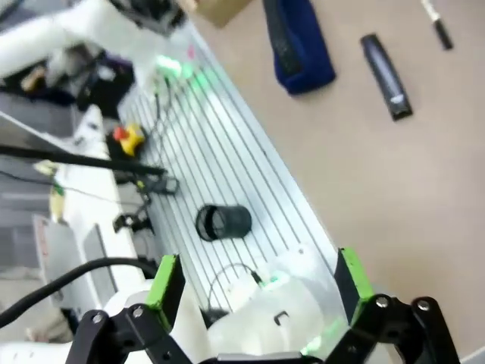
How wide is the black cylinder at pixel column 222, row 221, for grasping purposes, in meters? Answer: 0.069
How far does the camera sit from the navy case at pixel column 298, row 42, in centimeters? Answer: 33.7
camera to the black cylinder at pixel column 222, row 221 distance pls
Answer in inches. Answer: 22.3
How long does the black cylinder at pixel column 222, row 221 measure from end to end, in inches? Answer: 4.9
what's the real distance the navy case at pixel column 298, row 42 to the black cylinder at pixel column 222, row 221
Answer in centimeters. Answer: 37.0
